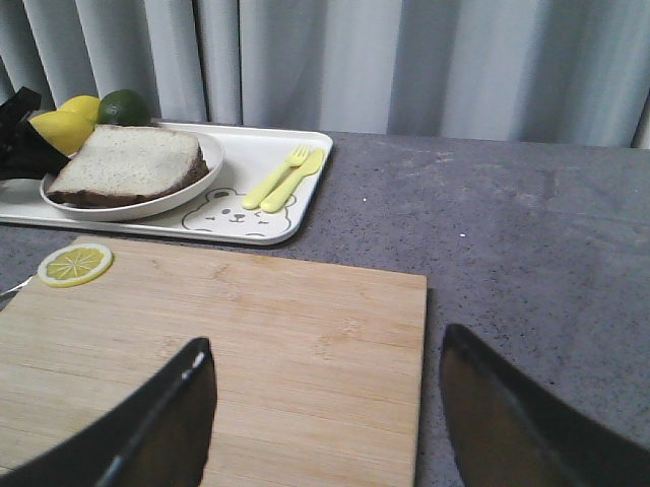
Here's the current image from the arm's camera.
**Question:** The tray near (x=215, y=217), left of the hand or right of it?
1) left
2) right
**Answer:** 1) left

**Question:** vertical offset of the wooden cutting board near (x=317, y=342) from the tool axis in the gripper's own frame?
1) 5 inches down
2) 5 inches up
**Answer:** 1) 5 inches down

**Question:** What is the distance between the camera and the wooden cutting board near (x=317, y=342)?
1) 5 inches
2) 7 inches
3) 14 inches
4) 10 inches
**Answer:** 3) 14 inches

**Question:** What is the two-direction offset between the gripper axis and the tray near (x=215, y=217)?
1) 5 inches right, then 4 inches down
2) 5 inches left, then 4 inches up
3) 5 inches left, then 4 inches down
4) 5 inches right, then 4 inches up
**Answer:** 3) 5 inches left, then 4 inches down

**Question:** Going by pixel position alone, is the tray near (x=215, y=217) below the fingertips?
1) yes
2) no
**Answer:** 2) no

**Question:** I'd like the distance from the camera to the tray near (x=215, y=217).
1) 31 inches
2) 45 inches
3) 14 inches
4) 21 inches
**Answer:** 4) 21 inches

